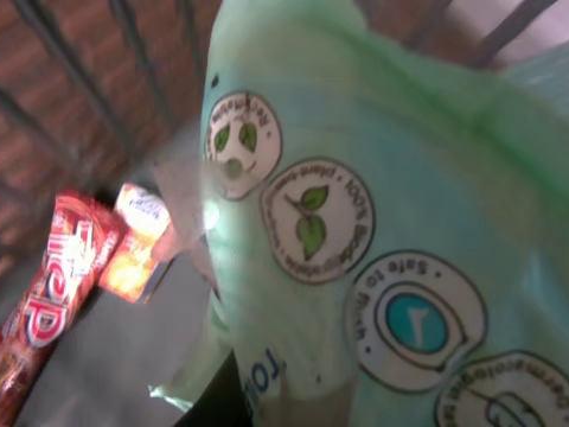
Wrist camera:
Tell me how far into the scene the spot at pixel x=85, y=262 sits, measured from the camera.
273 millimeters
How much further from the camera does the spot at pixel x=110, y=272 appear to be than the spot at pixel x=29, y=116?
88 millimeters
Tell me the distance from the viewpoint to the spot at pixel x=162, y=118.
289 millimeters
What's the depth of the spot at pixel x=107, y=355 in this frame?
297 millimeters
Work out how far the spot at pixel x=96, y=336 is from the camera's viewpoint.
299 millimeters
